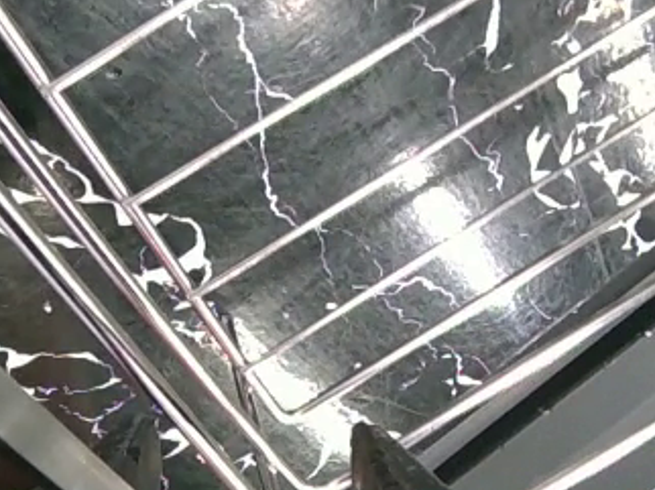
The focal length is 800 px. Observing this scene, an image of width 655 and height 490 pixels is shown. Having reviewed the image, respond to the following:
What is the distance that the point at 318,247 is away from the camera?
0.753 feet

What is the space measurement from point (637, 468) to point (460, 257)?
0.628 feet

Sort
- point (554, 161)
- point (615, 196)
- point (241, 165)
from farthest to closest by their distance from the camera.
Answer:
point (615, 196) > point (554, 161) > point (241, 165)

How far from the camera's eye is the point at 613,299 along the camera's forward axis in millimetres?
305

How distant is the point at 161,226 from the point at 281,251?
3.7 centimetres

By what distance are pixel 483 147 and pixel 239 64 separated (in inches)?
3.22

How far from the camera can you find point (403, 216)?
237 mm

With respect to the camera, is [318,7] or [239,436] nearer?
[318,7]

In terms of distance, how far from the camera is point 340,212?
227 mm

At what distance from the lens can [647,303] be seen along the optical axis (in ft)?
1.038

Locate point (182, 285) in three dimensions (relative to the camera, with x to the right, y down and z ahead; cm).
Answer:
(-4.0, 1.1, 21.4)

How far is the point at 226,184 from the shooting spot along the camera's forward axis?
0.206 meters

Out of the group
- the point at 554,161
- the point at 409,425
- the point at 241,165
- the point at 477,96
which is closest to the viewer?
the point at 241,165

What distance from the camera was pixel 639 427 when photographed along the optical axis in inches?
14.07

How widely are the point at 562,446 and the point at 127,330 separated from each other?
0.211m

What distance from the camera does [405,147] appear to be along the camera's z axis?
225 mm

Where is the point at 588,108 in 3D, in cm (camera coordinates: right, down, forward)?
(7.7, -4.0, 24.7)

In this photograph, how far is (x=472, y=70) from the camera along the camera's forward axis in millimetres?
221

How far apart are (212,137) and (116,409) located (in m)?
0.088

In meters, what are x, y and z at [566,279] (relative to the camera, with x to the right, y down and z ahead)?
(0.084, 0.013, 0.287)

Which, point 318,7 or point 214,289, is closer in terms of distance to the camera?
point 318,7

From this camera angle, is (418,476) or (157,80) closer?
(418,476)

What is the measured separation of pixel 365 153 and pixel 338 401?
0.093m
